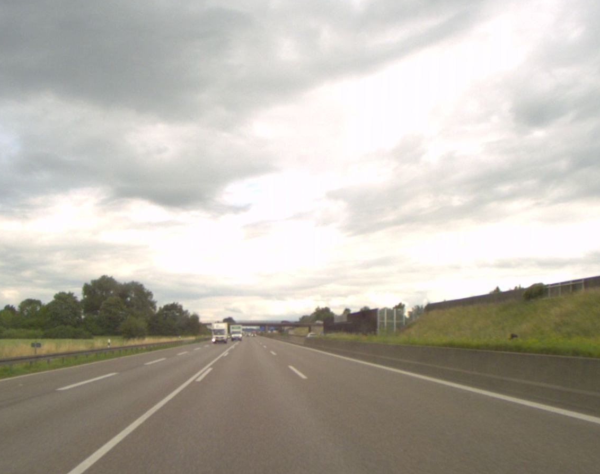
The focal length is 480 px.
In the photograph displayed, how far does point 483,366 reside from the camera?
13.1m

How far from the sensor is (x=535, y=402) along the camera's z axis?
407 inches

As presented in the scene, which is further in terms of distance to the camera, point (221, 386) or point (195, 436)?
point (221, 386)

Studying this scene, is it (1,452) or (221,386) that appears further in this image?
(221,386)

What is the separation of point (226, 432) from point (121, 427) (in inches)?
80.6

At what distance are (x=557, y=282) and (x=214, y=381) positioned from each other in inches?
2357

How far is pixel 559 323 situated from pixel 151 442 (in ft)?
179

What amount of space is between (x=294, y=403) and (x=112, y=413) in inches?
159

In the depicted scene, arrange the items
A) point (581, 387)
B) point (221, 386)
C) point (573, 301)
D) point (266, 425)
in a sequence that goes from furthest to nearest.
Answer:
1. point (573, 301)
2. point (221, 386)
3. point (581, 387)
4. point (266, 425)

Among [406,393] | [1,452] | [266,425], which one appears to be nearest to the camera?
[1,452]

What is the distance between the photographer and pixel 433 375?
1601cm

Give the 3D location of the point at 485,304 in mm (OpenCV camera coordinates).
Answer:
(28971, 11207, 80657)

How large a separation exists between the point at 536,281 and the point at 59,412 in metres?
69.1

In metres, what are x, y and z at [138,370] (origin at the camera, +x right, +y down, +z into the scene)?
(-7.48, 6.03, 20.72)

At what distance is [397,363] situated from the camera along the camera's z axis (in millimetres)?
19990

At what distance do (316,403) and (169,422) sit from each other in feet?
11.5

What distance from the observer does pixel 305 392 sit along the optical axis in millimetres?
12466

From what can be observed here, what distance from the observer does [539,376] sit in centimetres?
1061

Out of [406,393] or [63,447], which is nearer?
[63,447]

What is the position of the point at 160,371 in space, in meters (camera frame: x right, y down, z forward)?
(-6.24, 5.86, 20.06)

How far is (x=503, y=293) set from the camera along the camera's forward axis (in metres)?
76.9

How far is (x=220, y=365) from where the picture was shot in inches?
921

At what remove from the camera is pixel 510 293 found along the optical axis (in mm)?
74884
